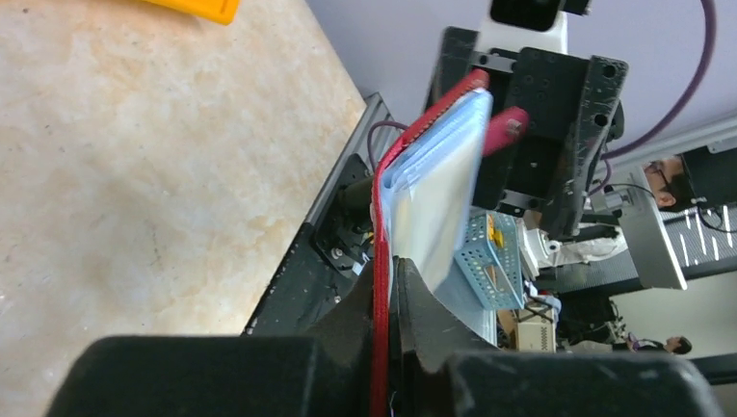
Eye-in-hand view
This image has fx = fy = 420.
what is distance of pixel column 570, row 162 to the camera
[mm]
Depth: 197 millimetres.

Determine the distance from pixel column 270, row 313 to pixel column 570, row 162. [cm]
Best guess: 28.8 centimetres.

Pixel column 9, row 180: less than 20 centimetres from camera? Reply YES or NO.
NO

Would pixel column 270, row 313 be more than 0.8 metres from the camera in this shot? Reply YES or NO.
NO

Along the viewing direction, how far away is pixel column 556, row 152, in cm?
24.6 centimetres.

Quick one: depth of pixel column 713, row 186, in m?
0.771 metres, roughly.

